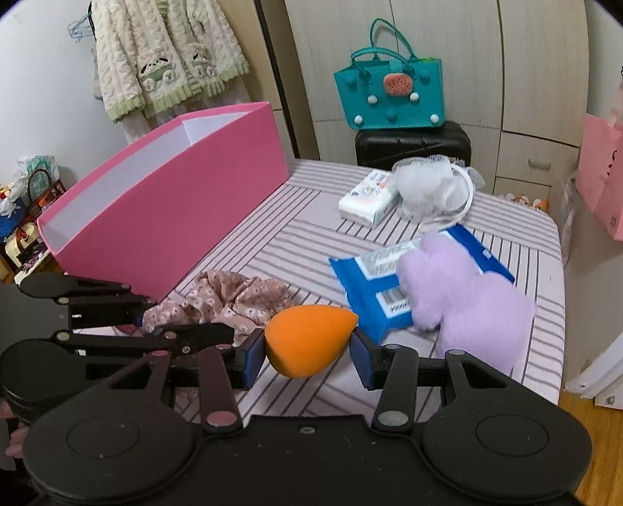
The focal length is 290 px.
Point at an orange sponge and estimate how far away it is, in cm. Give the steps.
Position in the image: (308, 339)
Endpoints: (311, 304), (311, 376)
Span in the image = 376 − 304 = 72 px
True span ≈ 3.5 cm
Depth = focal length × true span / span in the image = 290 × 3.5 / 72 = 14.1 cm
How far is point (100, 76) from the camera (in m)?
0.590
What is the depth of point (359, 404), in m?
0.164
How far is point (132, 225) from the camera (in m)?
0.212
